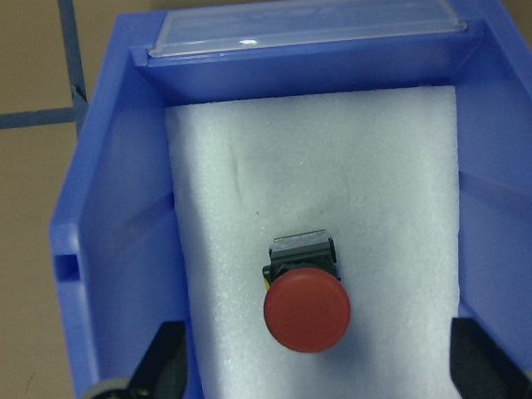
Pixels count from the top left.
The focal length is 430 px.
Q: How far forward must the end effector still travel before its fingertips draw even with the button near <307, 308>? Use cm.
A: approx. 2.8 cm
